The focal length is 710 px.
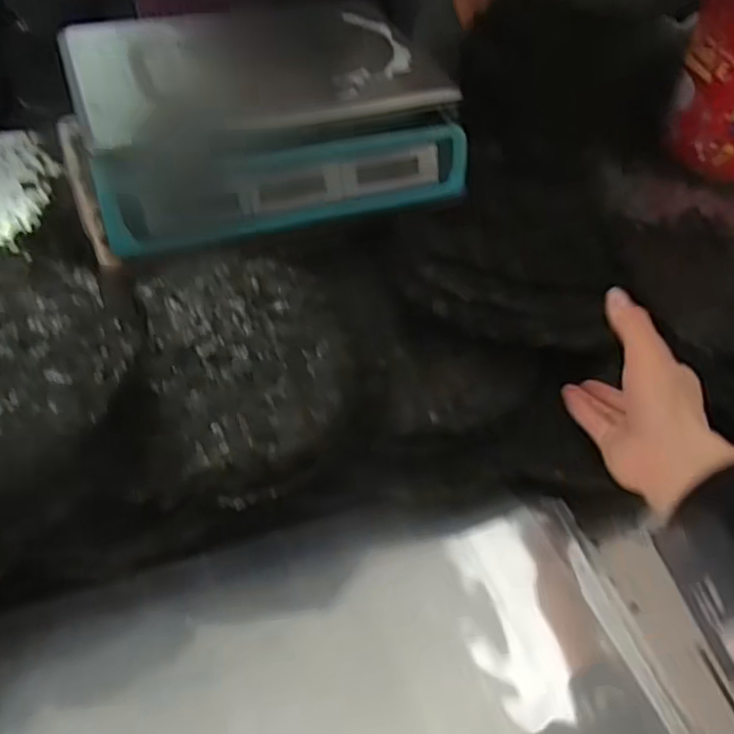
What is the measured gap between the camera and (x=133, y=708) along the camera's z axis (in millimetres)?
426

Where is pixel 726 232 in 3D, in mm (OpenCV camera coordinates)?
(382, -143, 759)

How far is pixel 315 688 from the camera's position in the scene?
435mm

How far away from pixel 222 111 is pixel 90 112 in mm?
109

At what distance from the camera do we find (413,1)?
118.6 cm

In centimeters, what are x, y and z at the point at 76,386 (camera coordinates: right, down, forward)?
(-15.8, 1.0, 38.7)

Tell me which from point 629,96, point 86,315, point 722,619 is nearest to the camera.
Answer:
point 722,619

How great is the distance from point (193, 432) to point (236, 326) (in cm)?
9.4

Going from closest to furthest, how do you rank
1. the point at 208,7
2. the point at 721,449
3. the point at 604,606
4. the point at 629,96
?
1. the point at 721,449
2. the point at 604,606
3. the point at 629,96
4. the point at 208,7

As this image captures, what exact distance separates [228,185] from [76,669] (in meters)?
0.39

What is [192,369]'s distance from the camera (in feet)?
1.55

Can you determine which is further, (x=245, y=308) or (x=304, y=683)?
(x=245, y=308)

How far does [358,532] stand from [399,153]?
347mm

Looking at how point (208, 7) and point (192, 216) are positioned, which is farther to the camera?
point (208, 7)

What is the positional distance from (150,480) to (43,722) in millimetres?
157

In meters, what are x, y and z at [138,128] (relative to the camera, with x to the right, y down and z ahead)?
(-0.191, -0.200, 0.600)

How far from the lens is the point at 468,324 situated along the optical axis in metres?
0.51

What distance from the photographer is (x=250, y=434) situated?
0.43m

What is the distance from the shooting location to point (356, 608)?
464 millimetres

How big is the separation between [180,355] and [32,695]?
0.22 metres

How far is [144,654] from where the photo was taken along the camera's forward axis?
44.8cm

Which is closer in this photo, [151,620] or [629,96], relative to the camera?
[151,620]

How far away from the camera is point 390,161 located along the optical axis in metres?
0.65
